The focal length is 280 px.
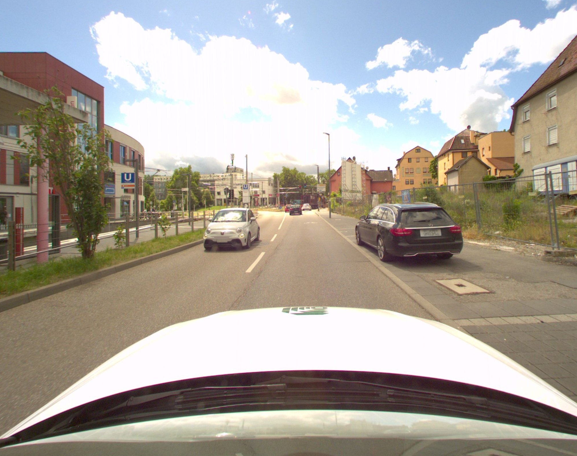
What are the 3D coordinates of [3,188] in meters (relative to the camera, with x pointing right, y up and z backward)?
(-24.05, 3.39, -24.50)

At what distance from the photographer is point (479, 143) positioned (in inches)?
2124

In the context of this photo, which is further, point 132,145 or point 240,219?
point 132,145

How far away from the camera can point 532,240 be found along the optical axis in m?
8.32

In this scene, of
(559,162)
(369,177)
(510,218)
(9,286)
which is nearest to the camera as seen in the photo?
(9,286)

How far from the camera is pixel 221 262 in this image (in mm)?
7959

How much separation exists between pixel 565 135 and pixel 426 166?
58451 millimetres

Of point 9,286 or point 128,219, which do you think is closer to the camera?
point 9,286

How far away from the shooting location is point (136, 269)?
708 cm

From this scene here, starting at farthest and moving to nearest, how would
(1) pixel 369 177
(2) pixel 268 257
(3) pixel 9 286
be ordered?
(1) pixel 369 177
(2) pixel 268 257
(3) pixel 9 286

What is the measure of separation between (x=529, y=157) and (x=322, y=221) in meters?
21.0

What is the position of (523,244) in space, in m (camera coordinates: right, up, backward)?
(6.92, -0.49, -7.95)

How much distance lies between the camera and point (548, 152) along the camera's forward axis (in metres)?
22.5

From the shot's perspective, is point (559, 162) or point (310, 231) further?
point (559, 162)

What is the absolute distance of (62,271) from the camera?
618 centimetres

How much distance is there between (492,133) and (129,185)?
57809 mm

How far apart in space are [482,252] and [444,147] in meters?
66.2

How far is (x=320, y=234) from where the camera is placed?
1431cm

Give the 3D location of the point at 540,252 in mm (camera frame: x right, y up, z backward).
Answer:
(6229, -598, -6674)

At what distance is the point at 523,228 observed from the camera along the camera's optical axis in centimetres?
851

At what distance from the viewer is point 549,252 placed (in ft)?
20.6

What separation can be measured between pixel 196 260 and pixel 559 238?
34.3 feet

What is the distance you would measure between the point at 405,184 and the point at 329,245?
247ft
